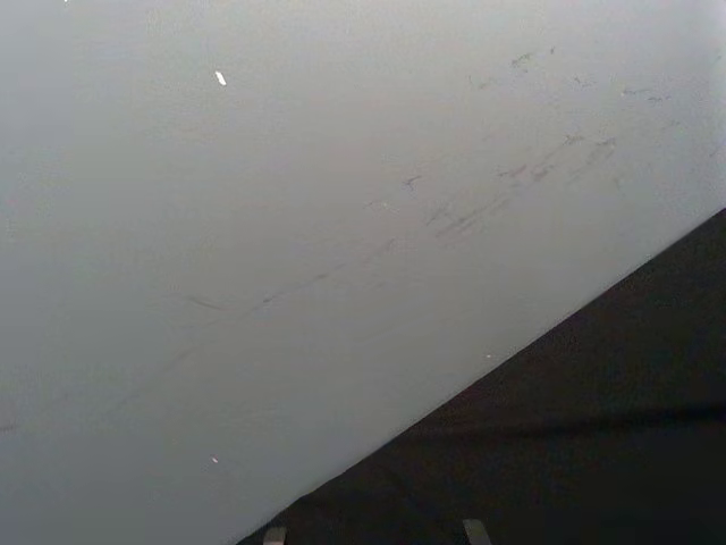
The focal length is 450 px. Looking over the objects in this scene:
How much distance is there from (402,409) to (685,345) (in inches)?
9.29

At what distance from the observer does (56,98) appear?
0.30m

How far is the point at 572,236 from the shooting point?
461 mm

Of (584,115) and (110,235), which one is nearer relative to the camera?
(110,235)

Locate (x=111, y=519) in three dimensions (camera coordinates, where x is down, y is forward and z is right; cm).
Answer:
(19.3, 33.6, -19.2)

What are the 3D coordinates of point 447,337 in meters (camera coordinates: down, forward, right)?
(0.068, 0.421, 0.078)

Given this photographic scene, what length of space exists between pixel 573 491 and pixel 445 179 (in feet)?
0.85

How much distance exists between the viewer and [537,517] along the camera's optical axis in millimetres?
281

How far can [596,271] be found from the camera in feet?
1.57

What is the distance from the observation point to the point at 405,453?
0.35m

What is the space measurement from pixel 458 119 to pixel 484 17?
0.313 ft

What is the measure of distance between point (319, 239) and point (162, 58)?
0.568 feet

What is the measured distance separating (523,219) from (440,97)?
143 mm

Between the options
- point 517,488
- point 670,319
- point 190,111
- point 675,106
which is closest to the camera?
point 517,488

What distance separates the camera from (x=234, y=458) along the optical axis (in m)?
0.36

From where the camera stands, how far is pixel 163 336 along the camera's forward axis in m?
0.34

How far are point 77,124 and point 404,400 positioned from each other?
0.34 meters

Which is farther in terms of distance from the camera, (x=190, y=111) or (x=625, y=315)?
(x=625, y=315)

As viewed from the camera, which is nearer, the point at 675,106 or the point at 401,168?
the point at 401,168

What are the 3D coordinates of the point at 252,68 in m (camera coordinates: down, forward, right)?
(-0.149, 0.337, -0.085)

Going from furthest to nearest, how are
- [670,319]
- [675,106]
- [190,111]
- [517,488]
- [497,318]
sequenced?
1. [675,106]
2. [497,318]
3. [670,319]
4. [190,111]
5. [517,488]

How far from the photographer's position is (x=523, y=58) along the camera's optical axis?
41.9 cm

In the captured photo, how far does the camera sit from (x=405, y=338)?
1.333ft
